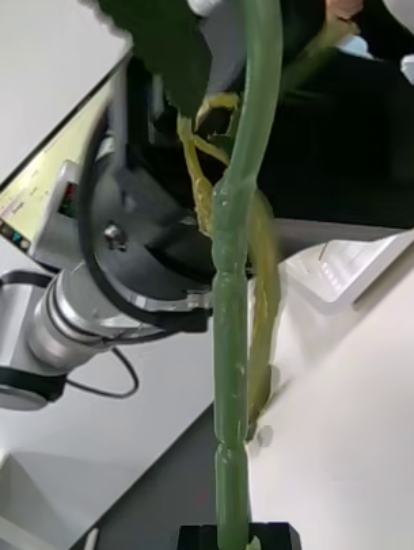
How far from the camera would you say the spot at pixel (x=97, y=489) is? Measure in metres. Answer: It's about 3.091 m away.
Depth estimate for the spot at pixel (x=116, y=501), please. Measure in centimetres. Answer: The camera is 314.0 cm from the spot at pixel (x=116, y=501).
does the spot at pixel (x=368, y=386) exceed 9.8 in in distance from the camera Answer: yes
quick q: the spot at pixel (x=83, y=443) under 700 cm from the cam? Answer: yes
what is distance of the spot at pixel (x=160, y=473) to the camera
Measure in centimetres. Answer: 290.9 cm from the camera.
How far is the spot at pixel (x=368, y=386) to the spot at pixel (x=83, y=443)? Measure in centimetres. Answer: Approximately 267.9 cm.
